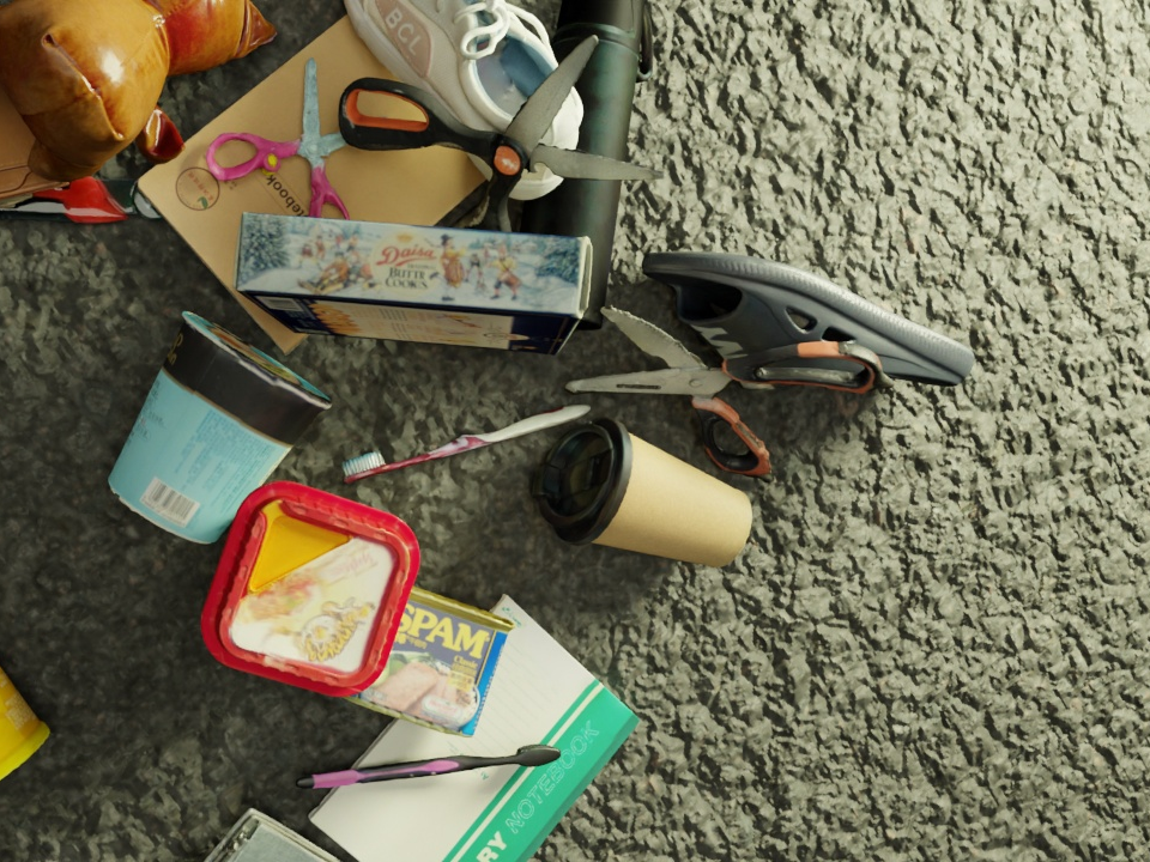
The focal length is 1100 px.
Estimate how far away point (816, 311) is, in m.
0.759
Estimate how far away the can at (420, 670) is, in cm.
75.1
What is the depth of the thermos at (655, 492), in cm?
78.5
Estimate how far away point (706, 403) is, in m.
0.766
